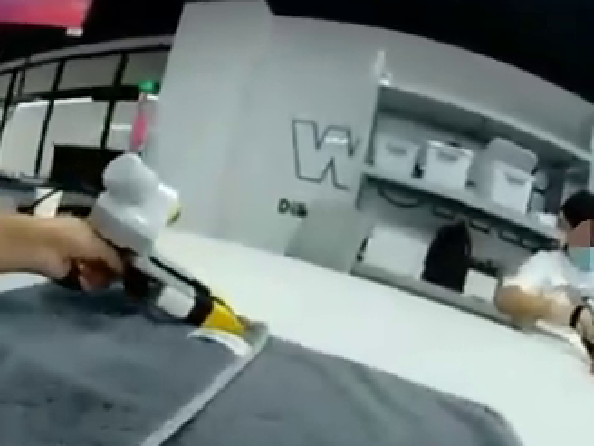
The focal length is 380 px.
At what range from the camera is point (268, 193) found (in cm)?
287.9

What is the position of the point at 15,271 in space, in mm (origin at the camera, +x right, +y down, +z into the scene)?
(-231, 29, 254)

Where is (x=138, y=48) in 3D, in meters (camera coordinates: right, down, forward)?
(-1.578, -2.007, 3.643)

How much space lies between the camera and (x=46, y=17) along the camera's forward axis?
1.842 feet

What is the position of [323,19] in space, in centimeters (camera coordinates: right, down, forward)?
(28.9, -170.0, 286.0)

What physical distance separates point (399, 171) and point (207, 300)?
211.8 cm

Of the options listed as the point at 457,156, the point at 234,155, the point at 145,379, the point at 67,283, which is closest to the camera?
the point at 145,379

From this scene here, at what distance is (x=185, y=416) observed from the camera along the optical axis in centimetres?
18.6

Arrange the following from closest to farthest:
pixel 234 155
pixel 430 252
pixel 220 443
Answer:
pixel 220 443 < pixel 430 252 < pixel 234 155

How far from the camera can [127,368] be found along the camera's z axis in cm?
21.9

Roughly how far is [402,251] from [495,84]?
5.362ft

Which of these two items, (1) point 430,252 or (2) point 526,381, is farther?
(1) point 430,252

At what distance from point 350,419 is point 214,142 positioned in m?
2.732

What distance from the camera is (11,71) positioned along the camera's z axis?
3.972 m

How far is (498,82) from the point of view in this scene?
103.45 inches

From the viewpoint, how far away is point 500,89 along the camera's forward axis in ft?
8.604

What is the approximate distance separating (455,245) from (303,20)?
6.803 ft

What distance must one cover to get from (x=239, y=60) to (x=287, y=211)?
123.8 centimetres

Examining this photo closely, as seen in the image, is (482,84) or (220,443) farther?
(482,84)

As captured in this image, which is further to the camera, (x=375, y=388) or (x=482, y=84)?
(x=482, y=84)

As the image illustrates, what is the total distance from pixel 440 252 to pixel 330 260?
2.994 feet

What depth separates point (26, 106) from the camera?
3.898 metres

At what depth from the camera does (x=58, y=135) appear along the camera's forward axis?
3791 mm
